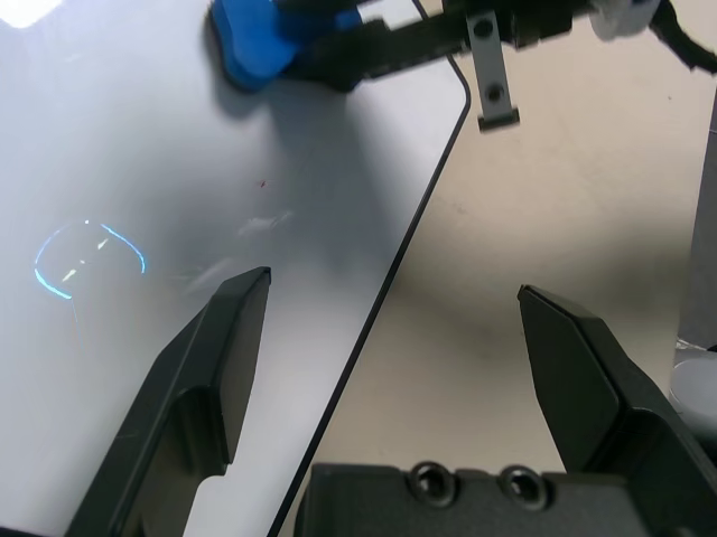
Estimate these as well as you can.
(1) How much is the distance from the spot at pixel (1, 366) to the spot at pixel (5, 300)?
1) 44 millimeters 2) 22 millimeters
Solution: 2) 22 millimeters
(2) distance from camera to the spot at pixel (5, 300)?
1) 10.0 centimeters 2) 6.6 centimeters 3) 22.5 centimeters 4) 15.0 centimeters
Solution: 4) 15.0 centimeters
